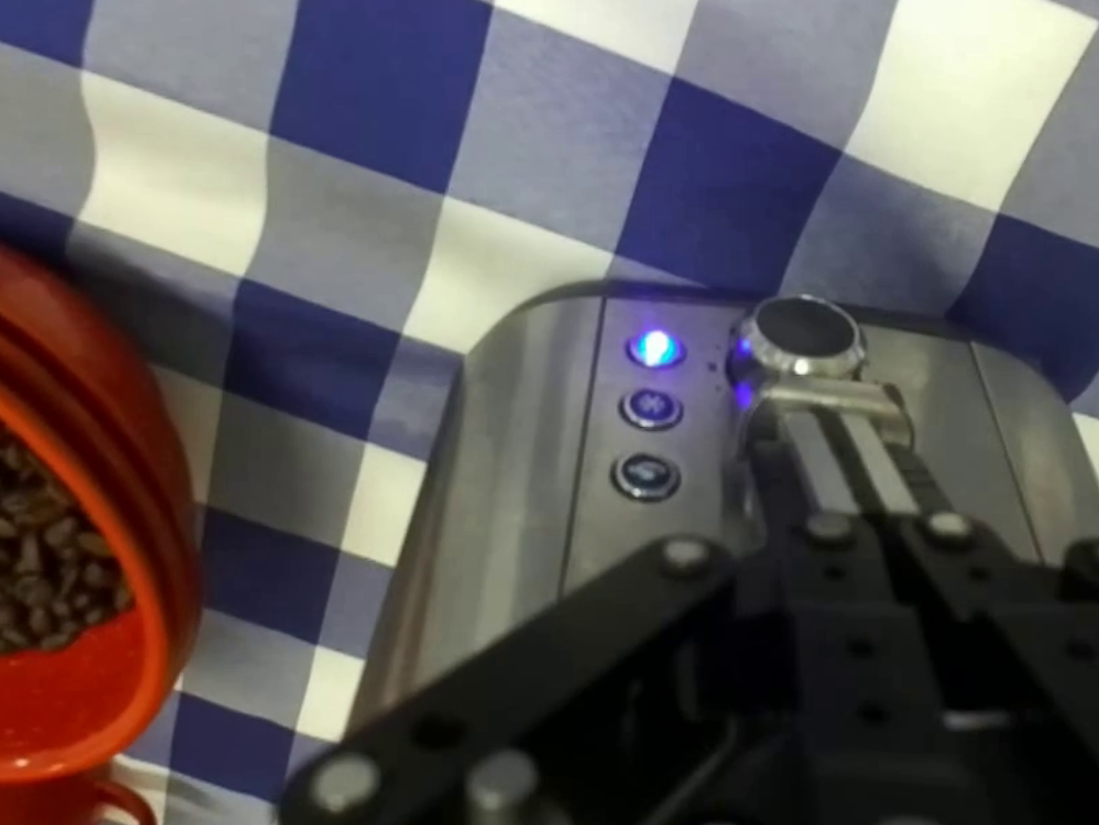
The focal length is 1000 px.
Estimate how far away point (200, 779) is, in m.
0.369
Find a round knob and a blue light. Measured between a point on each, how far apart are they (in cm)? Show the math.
Round knob: pixel (798, 338), depth ≈ 19.8 cm
Blue light: pixel (654, 348), depth ≈ 21.3 cm
Gap in the image plane ≈ 2.9 cm
Depth gap = 21.3 − 19.8 = 1.5 cm
Distance = √(gap in the image plane² + depth gap²) = √(2.9² + 1.5²) = 3.3 cm
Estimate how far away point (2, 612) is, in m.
0.271
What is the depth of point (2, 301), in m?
0.205
